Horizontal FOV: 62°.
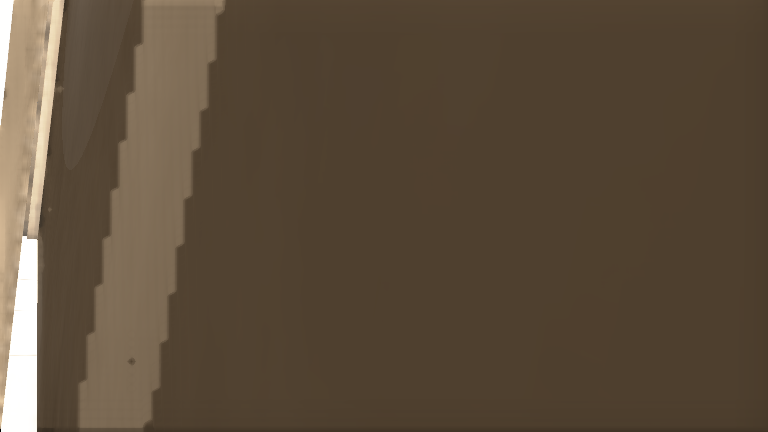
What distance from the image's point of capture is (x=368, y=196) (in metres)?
0.149

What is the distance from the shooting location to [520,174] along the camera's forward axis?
10.4 cm

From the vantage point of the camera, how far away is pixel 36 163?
10.991ft

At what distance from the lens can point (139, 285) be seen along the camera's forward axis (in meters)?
0.416

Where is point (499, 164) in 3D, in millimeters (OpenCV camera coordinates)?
(20, -9, 108)

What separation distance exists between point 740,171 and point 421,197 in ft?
0.216

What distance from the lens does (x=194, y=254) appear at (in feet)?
0.960

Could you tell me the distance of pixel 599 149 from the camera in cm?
9.0

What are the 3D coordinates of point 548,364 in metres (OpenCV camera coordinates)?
(0.024, 0.022, 0.094)

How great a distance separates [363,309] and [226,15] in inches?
7.42

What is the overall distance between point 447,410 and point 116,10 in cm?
75.6

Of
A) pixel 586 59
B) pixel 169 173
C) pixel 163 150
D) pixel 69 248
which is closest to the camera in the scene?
pixel 586 59

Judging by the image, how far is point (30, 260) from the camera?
2.946 m

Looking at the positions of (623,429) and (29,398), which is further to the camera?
(29,398)

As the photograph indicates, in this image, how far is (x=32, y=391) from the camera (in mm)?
1629

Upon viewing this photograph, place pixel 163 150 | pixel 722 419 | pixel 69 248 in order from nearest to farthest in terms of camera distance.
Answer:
pixel 722 419 < pixel 163 150 < pixel 69 248

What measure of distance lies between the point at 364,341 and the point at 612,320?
7.0 centimetres

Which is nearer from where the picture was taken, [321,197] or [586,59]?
[586,59]

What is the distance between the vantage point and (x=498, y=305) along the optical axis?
10.5 centimetres

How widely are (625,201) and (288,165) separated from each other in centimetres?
12.9

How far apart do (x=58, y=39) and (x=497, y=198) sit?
3741mm

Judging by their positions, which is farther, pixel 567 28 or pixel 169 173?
pixel 169 173

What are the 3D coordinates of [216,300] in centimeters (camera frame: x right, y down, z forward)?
(-6.7, 3.4, 25.3)
